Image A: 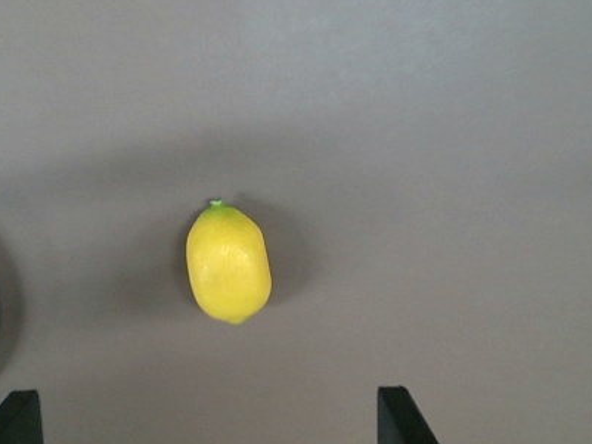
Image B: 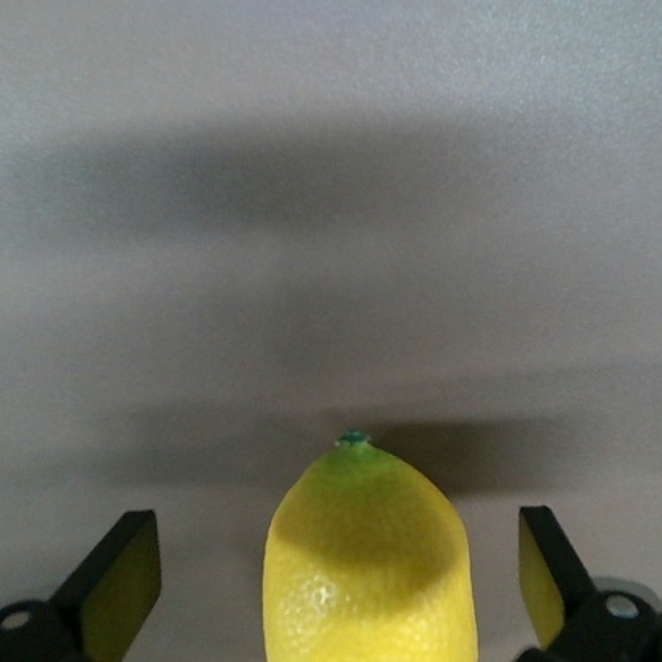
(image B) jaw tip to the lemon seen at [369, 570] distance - 1.0 inches
